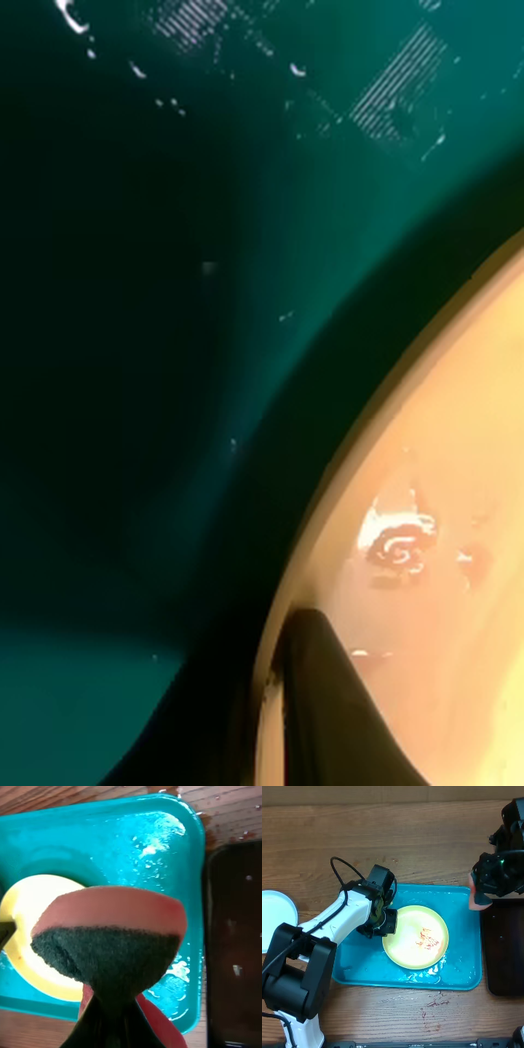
camera range to the sponge seen at x=110, y=931 (cm) = 7.4
depth to the spot at x=146, y=949 (cm) = 7.6
nearest to cam (the spot at x=92, y=842|the spot at x=153, y=977) = spot at x=153, y=977
true distance the spot at x=44, y=1001 to the sponge seen at x=110, y=931 (cm) = 36.7
farther object (the spot at x=44, y=1001 | the spot at x=259, y=954) = spot at x=44, y=1001
far object the spot at x=3, y=960 vs the spot at x=3, y=923 = spot at x=3, y=960
